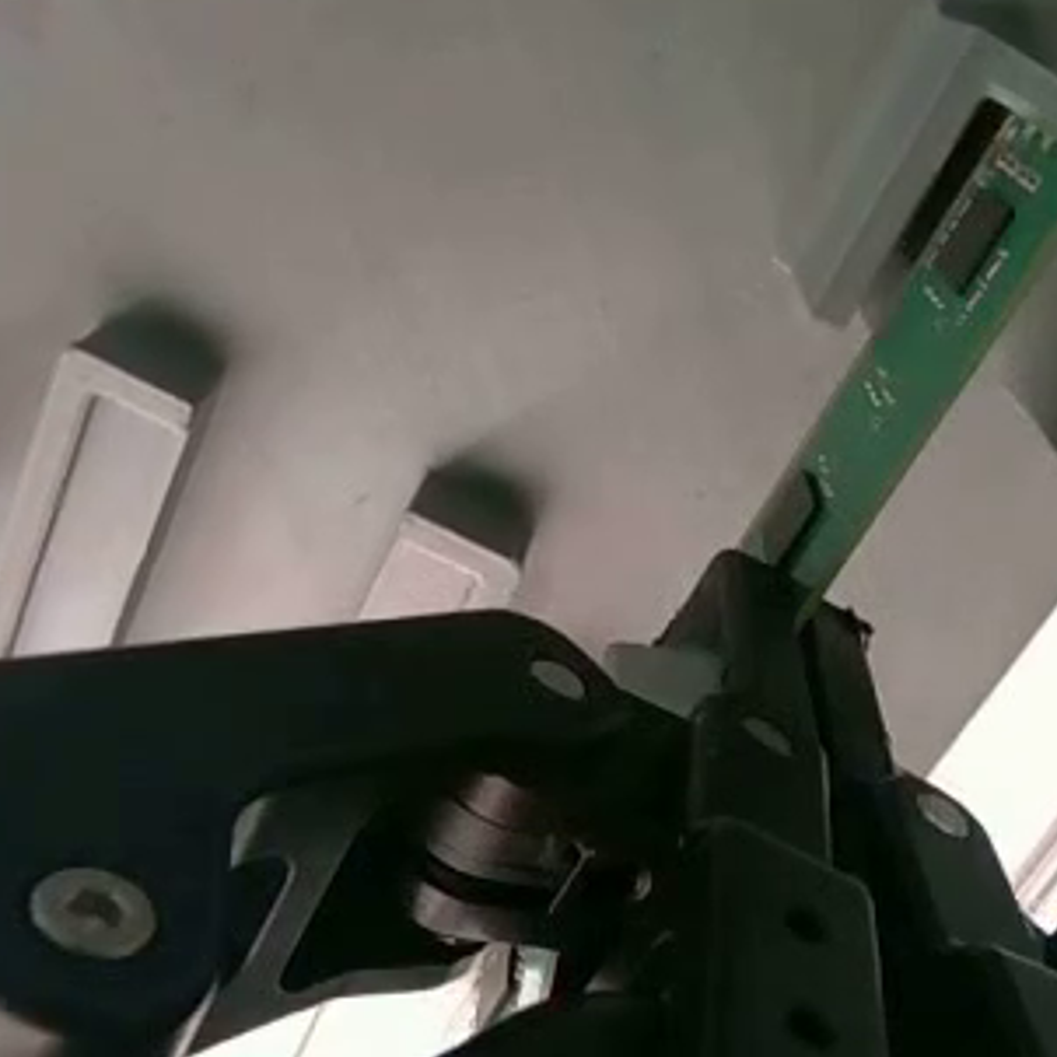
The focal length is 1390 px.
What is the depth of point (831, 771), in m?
0.14
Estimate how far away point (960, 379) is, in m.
0.15
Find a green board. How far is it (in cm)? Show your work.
Position in the image: (985, 250)
Edge pixels: (787, 571), (1053, 143)
Span in the image = √((1053 - 787)² + (571 - 143)²) = 504 px
Real span ≈ 5.4 cm
Distance from the camera = focal length · real span / span in the image = 1390 · 5.4 / 504 = 14.9 cm
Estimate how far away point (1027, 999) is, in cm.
9.8
